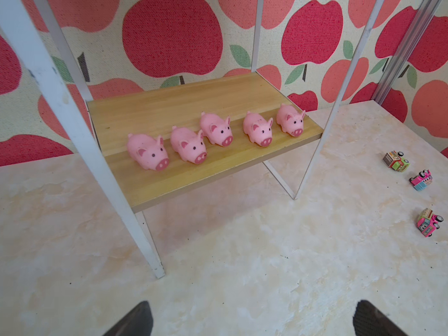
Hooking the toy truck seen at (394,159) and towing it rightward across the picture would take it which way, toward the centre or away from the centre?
Away from the centre
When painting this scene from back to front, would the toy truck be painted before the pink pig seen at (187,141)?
Yes
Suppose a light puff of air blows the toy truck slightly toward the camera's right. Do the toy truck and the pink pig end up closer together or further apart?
Further apart
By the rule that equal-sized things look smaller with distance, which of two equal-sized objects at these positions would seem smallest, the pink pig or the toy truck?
The toy truck
